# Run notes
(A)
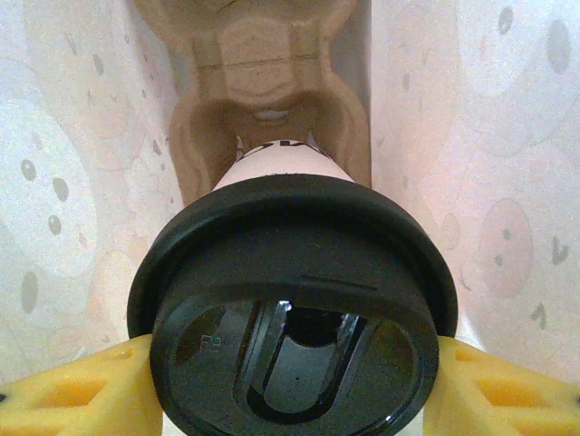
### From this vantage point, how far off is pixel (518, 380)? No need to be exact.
Around 0.07 m

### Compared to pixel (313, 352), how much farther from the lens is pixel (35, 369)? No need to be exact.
Around 0.24 m

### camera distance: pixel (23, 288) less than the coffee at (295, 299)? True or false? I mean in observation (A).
False

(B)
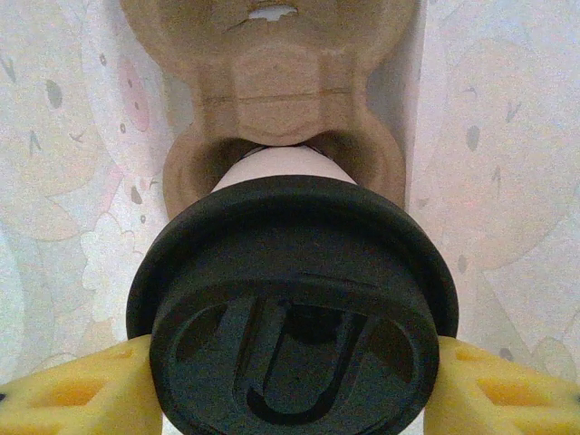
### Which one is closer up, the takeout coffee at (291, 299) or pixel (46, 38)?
The takeout coffee at (291, 299)

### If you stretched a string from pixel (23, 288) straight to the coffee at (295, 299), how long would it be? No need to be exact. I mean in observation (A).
Around 0.30 m

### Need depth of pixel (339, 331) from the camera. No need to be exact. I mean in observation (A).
Around 0.08 m

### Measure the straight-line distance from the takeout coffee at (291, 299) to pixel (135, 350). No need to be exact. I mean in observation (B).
Around 0.04 m

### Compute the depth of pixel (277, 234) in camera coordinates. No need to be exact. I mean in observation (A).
Around 0.08 m

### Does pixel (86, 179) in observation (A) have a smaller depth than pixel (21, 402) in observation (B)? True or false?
False

